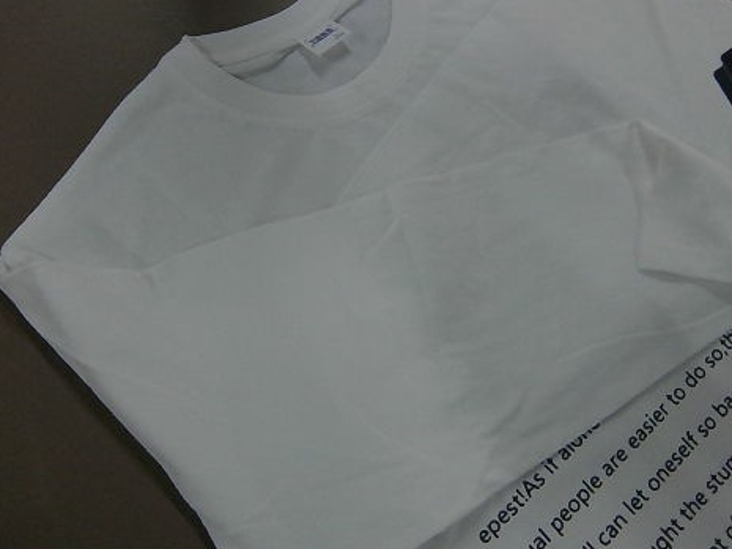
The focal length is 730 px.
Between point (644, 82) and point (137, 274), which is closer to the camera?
point (137, 274)

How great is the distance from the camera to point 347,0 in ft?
1.671

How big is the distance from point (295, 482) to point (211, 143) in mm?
215

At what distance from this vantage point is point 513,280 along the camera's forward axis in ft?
1.444

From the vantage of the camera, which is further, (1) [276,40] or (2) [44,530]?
(1) [276,40]

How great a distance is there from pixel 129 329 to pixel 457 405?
19.0 centimetres

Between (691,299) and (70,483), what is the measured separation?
0.369m

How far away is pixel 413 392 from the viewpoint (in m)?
0.411

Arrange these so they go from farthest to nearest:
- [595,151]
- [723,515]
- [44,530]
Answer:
[595,151] → [723,515] → [44,530]

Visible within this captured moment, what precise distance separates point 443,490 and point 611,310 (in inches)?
5.81

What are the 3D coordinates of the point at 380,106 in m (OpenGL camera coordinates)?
(0.009, 0.111, -0.482)

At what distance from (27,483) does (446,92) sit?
344mm

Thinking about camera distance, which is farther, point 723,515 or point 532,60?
point 532,60

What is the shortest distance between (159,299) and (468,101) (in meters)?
0.236

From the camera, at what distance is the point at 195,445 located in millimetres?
392

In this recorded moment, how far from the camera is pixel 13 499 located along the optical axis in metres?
0.377

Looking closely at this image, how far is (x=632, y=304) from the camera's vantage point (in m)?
0.440

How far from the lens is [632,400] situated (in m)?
0.420

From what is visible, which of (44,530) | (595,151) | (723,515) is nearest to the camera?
(44,530)

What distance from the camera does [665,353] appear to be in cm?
43.1

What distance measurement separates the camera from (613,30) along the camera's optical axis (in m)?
0.517

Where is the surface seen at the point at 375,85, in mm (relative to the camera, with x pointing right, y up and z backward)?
(6, 126, -487)

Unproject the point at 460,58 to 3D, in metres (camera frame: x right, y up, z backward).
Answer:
(0.064, 0.147, -0.499)
